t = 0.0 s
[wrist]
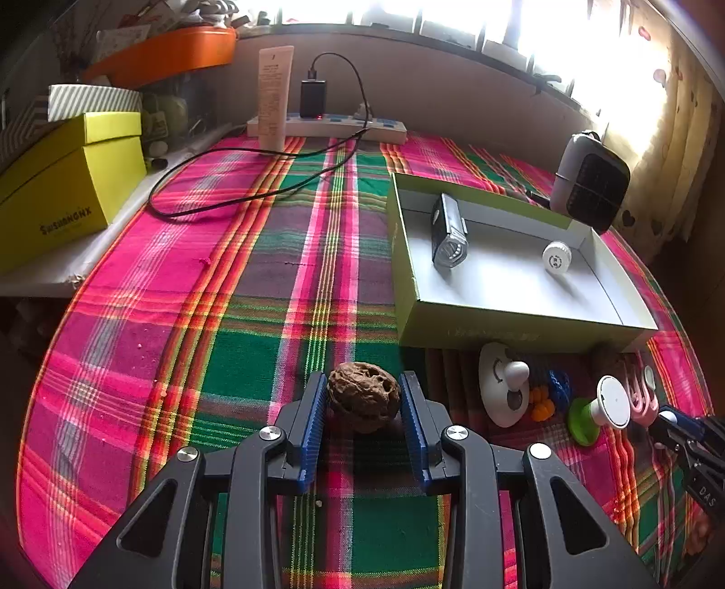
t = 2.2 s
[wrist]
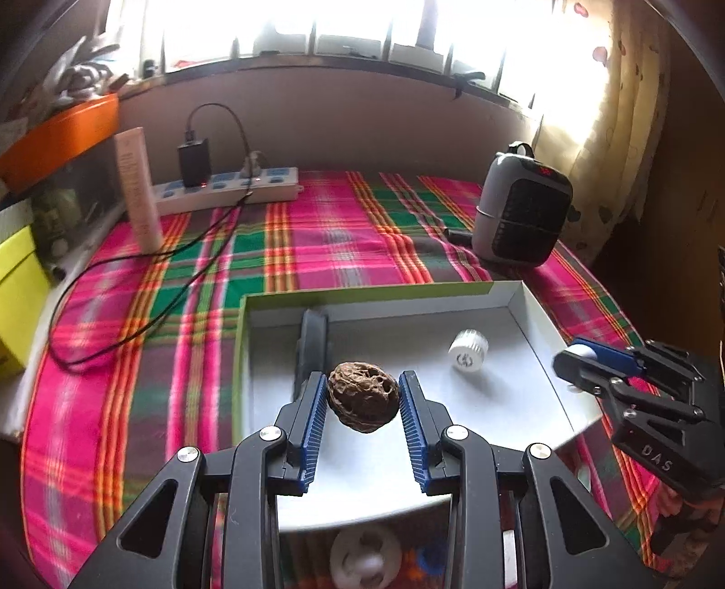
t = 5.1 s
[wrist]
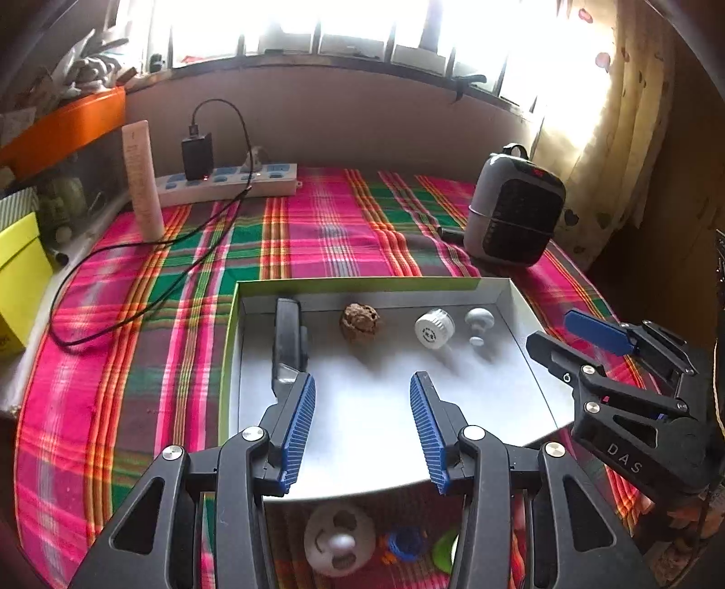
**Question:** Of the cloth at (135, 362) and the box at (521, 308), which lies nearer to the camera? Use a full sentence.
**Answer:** Comparing the cloth at (135, 362) and the box at (521, 308), the smaller distance from the camera belongs to the cloth.

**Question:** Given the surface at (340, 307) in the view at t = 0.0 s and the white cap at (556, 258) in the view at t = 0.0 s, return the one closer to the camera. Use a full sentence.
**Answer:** In the comparison between the surface at (340, 307) in the view at t = 0.0 s and the white cap at (556, 258) in the view at t = 0.0 s, the closer to the camera is the surface at (340, 307) in the view at t = 0.0 s.

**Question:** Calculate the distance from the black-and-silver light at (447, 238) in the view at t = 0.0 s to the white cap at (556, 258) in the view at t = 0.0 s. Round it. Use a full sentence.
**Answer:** The direct distance between the black-and-silver light at (447, 238) in the view at t = 0.0 s and the white cap at (556, 258) in the view at t = 0.0 s works out to 5 inches.

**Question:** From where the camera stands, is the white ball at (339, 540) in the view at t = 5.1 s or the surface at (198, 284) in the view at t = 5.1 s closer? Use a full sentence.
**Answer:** Out of the white ball at (339, 540) in the view at t = 5.1 s and the surface at (198, 284) in the view at t = 5.1 s, closest to the camera is the white ball at (339, 540) in the view at t = 5.1 s.

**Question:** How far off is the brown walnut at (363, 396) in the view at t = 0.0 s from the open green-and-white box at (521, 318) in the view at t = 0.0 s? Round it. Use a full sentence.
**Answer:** From the open green-and-white box at (521, 318) in the view at t = 0.0 s to the brown walnut at (363, 396) in the view at t = 0.0 s it is 3 inches.

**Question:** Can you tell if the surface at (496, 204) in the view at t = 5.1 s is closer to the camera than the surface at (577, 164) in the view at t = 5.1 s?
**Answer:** Yes

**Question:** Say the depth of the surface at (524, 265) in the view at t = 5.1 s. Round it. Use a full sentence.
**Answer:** The camera is separated from the surface at (524, 265) in the view at t = 5.1 s by 12 inches.

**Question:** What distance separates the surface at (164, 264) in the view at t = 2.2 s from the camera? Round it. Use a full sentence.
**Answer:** Looking through the camera, the surface at (164, 264) in the view at t = 2.2 s is about 10 inches away.

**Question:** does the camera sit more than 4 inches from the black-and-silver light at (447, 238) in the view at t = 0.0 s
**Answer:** Yes

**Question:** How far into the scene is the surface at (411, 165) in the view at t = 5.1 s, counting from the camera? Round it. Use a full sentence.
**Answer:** Along the camera's viewing axis, the surface at (411, 165) in the view at t = 5.1 s is 22 inches out.

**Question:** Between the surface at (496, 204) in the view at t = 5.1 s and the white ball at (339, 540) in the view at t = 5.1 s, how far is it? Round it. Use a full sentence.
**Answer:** The straight-line distance between the white ball at (339, 540) in the view at t = 5.1 s and the surface at (496, 204) in the view at t = 5.1 s is 12 inches.

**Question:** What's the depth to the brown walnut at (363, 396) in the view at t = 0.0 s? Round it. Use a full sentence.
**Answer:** The distance between the camera and the brown walnut at (363, 396) in the view at t = 0.0 s comes out to 4 inches.

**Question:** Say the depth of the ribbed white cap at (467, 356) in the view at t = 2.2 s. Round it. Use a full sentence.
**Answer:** The ribbed white cap at (467, 356) in the view at t = 2.2 s is at a depth of 7 inches.

